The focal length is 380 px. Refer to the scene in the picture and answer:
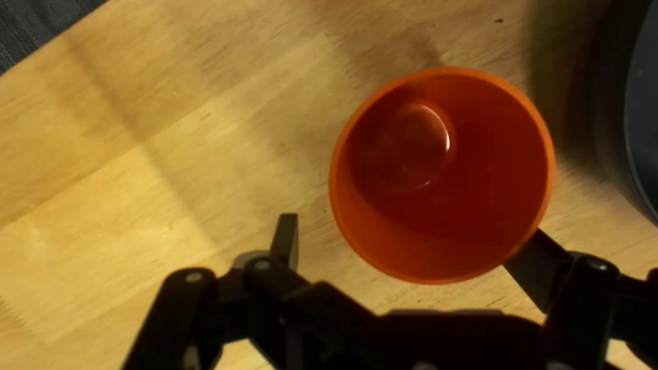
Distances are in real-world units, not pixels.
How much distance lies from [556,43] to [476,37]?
0.136ft

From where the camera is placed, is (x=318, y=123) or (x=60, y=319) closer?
(x=318, y=123)

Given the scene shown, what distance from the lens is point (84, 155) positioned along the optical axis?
8.49 inches

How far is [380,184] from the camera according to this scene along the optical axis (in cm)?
21.2

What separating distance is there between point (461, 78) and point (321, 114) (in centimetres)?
8.8

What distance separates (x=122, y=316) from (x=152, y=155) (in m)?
0.111

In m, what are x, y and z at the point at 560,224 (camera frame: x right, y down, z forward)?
(0.136, 0.023, 0.222)

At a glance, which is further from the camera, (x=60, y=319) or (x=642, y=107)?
(x=60, y=319)

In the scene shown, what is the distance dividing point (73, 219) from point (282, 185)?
12.8cm

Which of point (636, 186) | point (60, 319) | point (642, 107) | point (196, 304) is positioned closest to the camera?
point (196, 304)

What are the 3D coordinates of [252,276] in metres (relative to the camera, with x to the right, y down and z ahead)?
(-0.022, 0.026, 0.109)

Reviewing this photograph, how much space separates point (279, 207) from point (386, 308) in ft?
0.307

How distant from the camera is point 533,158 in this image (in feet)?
0.461

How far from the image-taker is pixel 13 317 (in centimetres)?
24.7

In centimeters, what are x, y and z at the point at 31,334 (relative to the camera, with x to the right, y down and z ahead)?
(-19.6, 9.8, 25.1)

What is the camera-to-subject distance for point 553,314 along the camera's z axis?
0.086 metres

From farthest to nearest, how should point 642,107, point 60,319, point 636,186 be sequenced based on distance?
point 60,319
point 642,107
point 636,186

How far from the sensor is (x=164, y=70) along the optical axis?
202mm

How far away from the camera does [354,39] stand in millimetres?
196

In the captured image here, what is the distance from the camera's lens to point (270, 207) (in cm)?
22.2

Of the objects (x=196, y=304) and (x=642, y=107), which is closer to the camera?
(x=196, y=304)

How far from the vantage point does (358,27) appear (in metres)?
0.195

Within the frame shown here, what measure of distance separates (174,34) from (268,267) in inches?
5.77
